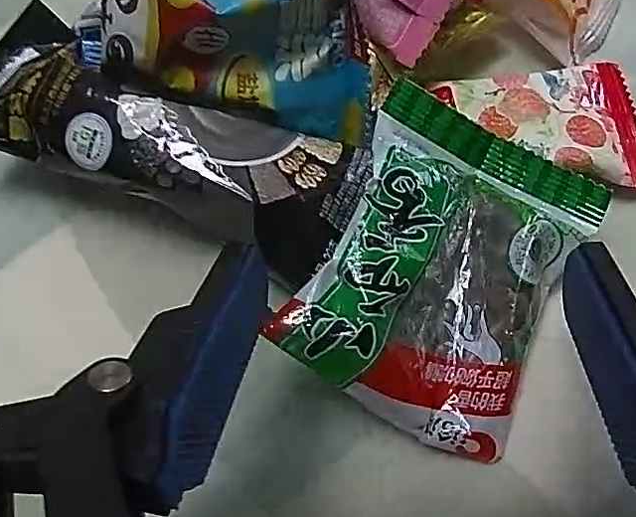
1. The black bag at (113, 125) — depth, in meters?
I'd estimate 0.168 m.
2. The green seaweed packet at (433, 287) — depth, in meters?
I'd estimate 0.160 m.
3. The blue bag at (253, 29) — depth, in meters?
I'd estimate 0.159 m.
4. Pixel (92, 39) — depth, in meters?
I'd estimate 0.179 m.
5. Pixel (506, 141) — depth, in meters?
I'd estimate 0.163 m.
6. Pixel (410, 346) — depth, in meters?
I'd estimate 0.159 m.
